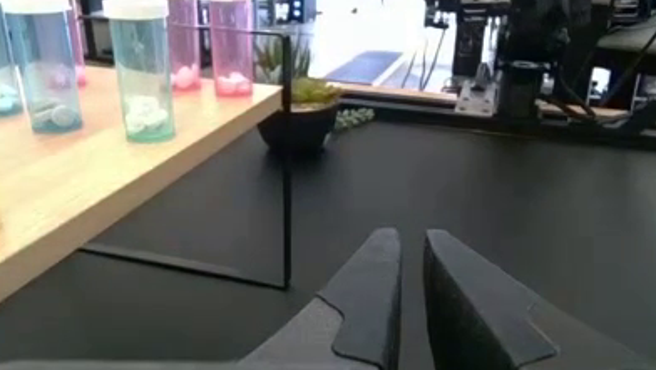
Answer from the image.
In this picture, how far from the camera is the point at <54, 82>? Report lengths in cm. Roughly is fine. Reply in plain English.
25 centimeters, roughly.
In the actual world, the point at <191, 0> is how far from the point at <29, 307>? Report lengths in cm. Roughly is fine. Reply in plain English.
That's roughly 23 centimeters.
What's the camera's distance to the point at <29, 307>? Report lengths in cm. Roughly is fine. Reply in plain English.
The camera is 37 centimeters from the point at <29, 307>.
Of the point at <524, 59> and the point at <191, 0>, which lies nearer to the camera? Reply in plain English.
The point at <191, 0> is closer to the camera.
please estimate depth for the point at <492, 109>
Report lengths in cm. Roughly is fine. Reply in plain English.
It's about 73 centimeters away.
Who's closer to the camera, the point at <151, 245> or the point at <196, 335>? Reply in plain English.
The point at <196, 335>, by the look of it.
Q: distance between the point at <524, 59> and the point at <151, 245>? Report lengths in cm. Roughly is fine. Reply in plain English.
About 51 centimeters, straight-line.
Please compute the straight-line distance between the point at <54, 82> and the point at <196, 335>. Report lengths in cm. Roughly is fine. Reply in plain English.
Around 18 centimeters, point to point.
